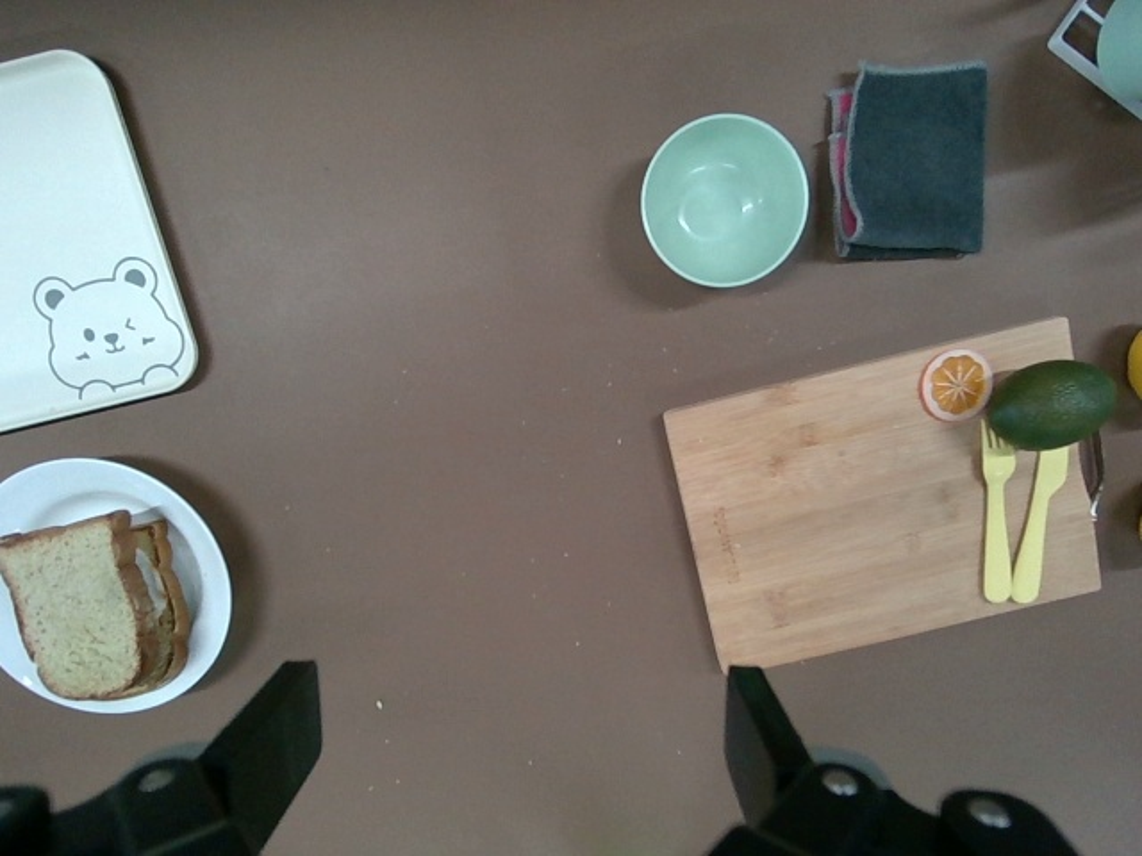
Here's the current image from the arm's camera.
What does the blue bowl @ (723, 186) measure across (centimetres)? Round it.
12
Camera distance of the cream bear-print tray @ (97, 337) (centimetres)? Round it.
57
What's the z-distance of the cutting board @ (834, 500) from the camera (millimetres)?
570
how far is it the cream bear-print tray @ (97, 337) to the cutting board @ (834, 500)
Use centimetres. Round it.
62
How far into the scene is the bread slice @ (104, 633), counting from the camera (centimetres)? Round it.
54
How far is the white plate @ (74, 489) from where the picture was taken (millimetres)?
570
